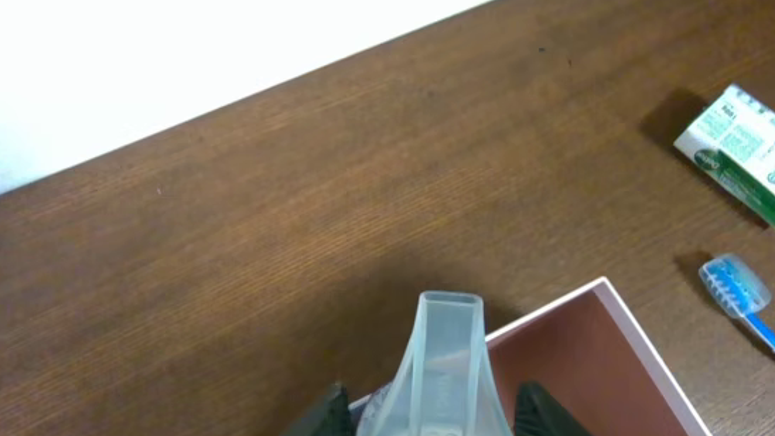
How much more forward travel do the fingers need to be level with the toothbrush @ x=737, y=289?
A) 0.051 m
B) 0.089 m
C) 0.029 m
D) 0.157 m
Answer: D) 0.157 m
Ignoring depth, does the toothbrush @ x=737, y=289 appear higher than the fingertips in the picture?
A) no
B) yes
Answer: B) yes
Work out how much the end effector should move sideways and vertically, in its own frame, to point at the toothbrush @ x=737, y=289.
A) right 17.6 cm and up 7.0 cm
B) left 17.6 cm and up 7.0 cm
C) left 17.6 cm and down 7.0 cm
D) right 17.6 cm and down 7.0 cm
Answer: D) right 17.6 cm and down 7.0 cm
